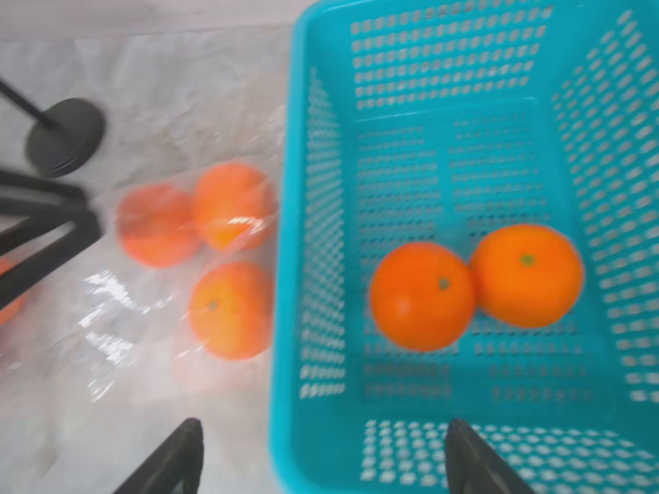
[request] Which is the far one, pixel (x=541, y=126) or pixel (x=152, y=77)? Format: JSON
[reply] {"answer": "pixel (x=152, y=77)"}
[request] Measure pixel (x=152, y=77) to pixel (x=95, y=295), straight line. I need it in m. Round it. Format: JSON
[reply] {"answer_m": 0.32}
[request] the depth at pixel (x=336, y=353)? I need it in m. Round it. Format: JSON
[reply] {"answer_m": 0.25}
[request] At what distance from the camera does pixel (x=15, y=491) appear? I need it in m. Round it. Format: JSON
[reply] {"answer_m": 0.29}
[request] Tell me the distance between pixel (x=336, y=353) and pixel (x=15, y=491). I need it in m. Round it. Format: JSON
[reply] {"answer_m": 0.34}
